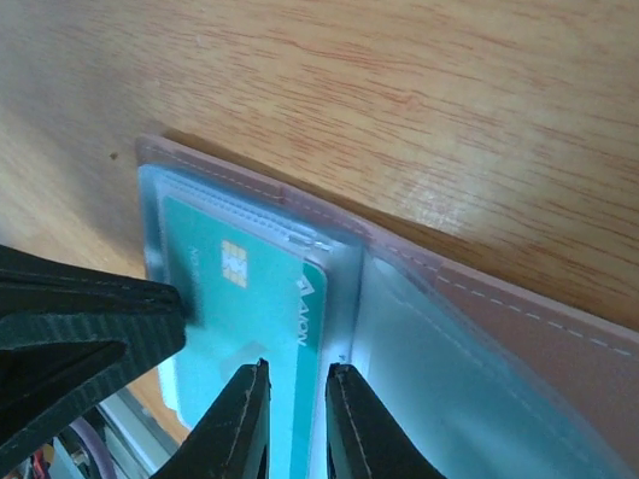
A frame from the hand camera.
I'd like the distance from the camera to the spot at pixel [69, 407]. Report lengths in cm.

Looks like 11.9 centimetres.

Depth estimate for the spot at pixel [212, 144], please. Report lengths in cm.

Roughly 12.4 centimetres from the viewpoint.

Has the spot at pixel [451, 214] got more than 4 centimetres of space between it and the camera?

yes

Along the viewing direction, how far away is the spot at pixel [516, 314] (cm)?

It's about 8.1 centimetres away.

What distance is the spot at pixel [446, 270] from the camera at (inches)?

Maybe 3.4 inches.

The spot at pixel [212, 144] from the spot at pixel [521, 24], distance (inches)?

Looks like 3.2 inches.

